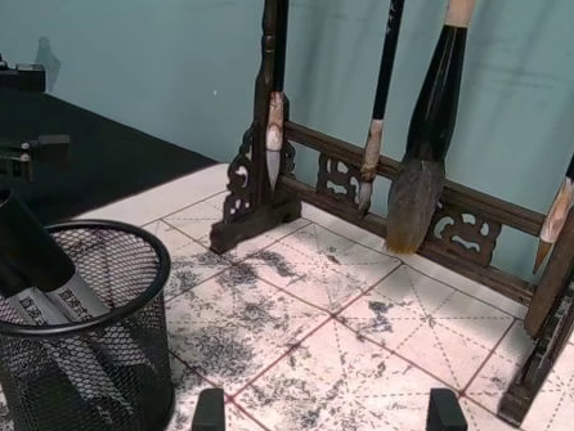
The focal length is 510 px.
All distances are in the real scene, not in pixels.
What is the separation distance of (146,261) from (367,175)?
0.520 feet

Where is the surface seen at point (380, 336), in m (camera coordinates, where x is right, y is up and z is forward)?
(0.064, -0.083, 0.343)

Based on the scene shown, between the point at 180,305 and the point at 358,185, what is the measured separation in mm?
155

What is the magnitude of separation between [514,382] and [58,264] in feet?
0.828

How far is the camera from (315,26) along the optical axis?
46.9cm

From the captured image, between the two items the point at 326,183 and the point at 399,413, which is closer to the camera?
the point at 399,413

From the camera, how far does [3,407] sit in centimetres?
27.7

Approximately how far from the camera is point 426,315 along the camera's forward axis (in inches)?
14.38

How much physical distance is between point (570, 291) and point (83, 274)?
26.5 centimetres

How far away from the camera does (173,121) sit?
63.0 centimetres

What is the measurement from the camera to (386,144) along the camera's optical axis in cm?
45.8

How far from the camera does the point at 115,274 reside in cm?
27.9

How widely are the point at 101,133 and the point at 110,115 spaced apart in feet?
0.211

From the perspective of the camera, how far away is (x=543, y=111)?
1.219 feet

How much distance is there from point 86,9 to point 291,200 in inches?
15.82

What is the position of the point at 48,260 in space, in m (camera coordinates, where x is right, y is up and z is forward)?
(-0.104, -0.020, 0.222)

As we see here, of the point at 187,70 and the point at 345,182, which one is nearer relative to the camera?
the point at 345,182

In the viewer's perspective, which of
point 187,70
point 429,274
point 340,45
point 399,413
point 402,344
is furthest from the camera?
point 187,70

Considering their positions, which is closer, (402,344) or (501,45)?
(402,344)

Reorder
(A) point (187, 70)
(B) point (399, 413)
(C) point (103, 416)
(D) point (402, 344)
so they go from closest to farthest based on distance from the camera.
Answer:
(C) point (103, 416) → (B) point (399, 413) → (D) point (402, 344) → (A) point (187, 70)

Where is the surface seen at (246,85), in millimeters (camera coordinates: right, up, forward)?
(-42, 136, 542)

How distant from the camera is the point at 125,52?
64.0 cm

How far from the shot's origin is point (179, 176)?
21.49 inches
